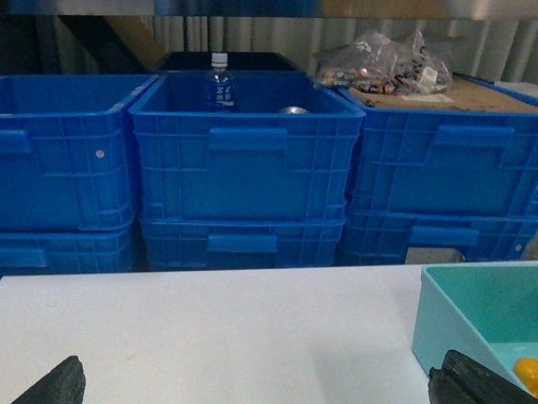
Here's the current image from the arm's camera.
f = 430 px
[request] In a straight line, how far is the blue box at (450, 318) from the fingertips? Tell me briefly.
[reply] My estimate: 340 millimetres.
